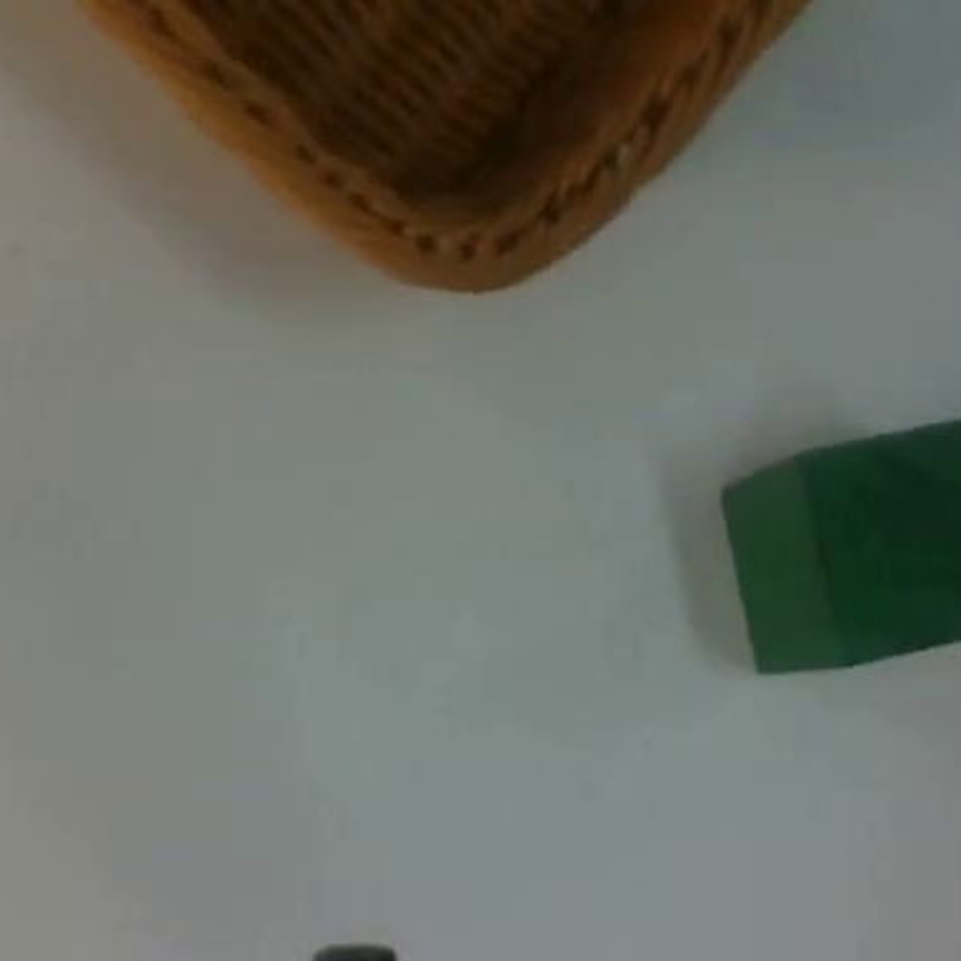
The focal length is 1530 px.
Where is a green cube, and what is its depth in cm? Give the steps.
Pixel: (877, 541)
Edge pixels: (856, 441), (900, 654)
Size in pixels = sqrt((900 - 856)**2 + (654 - 441)**2) = 217 px
True size ~ 4.8 cm
Distance from the camera = focal length * true size / size in pixels = 1530 * 4.8 / 217 = 33.8 cm
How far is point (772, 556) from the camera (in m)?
0.359
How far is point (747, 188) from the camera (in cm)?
39.2
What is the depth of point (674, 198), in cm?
38.8
